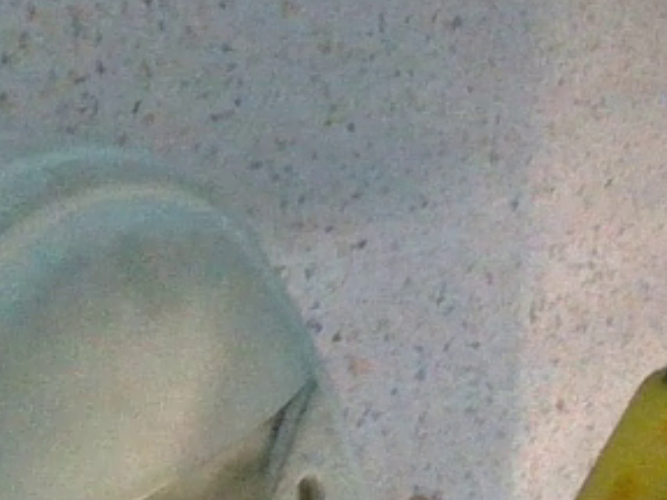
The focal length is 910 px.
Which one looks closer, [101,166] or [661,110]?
[101,166]

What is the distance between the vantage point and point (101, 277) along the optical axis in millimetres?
123

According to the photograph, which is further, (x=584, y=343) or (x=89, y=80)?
(x=584, y=343)

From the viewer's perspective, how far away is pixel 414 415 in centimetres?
24.0

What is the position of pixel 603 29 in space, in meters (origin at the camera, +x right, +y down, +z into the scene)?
(0.114, -0.094, 0.370)

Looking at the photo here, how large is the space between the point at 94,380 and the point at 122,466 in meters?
0.012

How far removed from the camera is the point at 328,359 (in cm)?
22.1

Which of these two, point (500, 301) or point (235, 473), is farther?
point (500, 301)

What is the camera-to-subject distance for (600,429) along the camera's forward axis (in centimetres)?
30.9

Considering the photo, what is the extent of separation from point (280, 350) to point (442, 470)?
117 millimetres

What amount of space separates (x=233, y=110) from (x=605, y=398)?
0.178 m

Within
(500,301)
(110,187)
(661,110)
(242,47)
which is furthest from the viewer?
(661,110)

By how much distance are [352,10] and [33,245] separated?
15.0cm

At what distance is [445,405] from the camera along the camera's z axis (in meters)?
0.249

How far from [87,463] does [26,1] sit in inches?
3.95

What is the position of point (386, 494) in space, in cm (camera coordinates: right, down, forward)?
(1.4, 6.1, 22.6)

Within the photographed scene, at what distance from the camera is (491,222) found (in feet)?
0.923

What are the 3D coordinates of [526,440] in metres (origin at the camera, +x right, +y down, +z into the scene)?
(0.059, 0.059, 0.274)

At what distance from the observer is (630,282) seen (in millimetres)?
346

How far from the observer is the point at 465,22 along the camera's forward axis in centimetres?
29.2

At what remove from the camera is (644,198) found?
370 mm

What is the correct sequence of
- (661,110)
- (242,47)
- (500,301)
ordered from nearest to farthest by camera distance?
1. (242,47)
2. (500,301)
3. (661,110)
